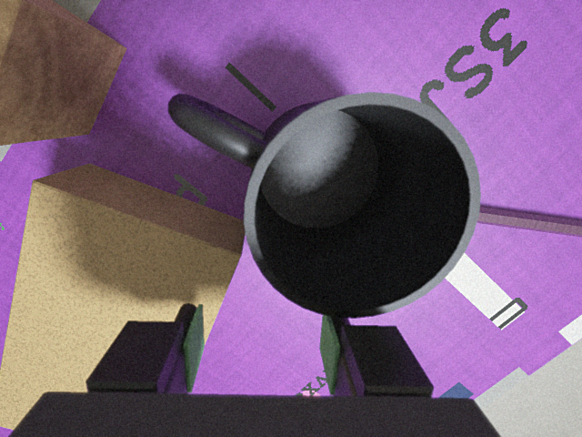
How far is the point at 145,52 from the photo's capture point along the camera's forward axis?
14.9cm

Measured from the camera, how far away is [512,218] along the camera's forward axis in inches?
7.25

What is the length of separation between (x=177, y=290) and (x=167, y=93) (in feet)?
0.32

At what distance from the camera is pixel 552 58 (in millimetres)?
167

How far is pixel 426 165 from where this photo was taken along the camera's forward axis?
118 millimetres

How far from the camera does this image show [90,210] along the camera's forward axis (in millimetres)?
126

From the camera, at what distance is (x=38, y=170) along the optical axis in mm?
162

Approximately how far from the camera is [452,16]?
6.18 inches

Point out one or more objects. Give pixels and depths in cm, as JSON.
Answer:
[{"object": "mug", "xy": [349, 198], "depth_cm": 17.7}, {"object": "pencil", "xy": [545, 224], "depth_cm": 18.7}, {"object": "box", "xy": [104, 277], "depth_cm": 13.6}]

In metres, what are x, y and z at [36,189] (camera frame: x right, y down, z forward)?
(-0.103, -0.012, 0.121)

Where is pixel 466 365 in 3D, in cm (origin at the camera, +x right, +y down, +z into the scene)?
(12.0, 10.2, 22.7)

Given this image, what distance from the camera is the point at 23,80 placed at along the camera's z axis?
0.318 ft

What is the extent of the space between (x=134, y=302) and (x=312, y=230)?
0.316ft

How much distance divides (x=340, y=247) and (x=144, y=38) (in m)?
0.14

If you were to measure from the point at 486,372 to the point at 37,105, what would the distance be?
0.982ft
